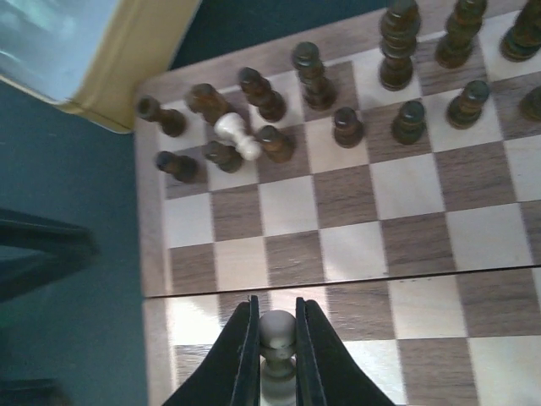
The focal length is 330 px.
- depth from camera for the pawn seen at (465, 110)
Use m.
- Around 0.145 m.
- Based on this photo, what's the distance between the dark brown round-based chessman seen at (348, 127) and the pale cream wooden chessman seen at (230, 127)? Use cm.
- Around 6.6 cm.
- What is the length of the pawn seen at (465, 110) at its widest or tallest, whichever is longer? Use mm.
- Around 24 mm.
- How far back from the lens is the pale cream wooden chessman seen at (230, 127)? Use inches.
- Around 7.2 in.
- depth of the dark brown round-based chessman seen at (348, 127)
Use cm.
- Around 15.2 cm.
